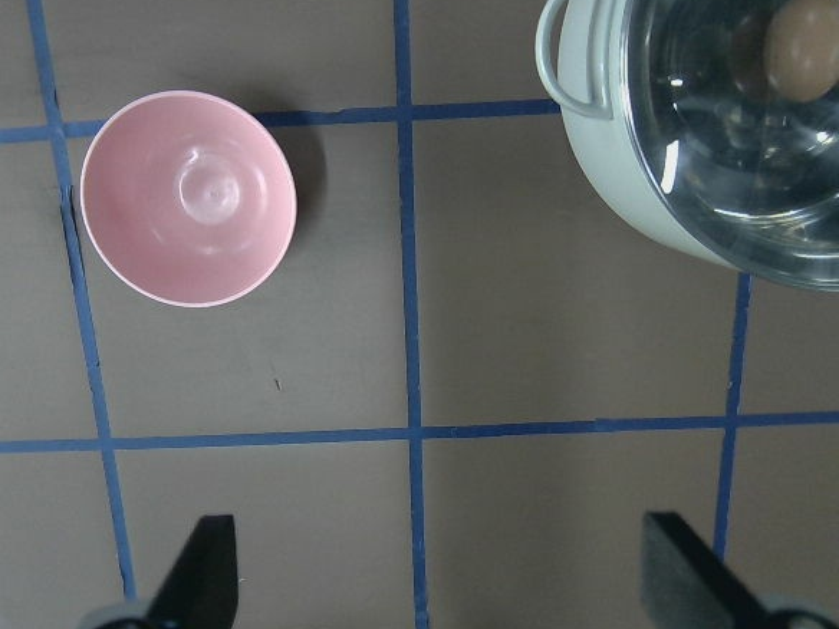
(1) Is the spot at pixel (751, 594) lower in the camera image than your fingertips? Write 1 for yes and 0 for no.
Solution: 1
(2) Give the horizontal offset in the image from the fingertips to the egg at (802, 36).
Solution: 217mm to the right
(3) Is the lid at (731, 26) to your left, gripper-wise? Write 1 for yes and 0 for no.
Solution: 0
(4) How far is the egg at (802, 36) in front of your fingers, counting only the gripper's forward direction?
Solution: about 219mm
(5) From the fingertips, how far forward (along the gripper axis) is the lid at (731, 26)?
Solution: about 241mm
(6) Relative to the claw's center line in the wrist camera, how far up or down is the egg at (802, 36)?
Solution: 175mm up
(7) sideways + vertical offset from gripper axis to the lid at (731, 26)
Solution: 189mm to the right; 186mm up
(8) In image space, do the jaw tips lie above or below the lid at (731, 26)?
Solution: below
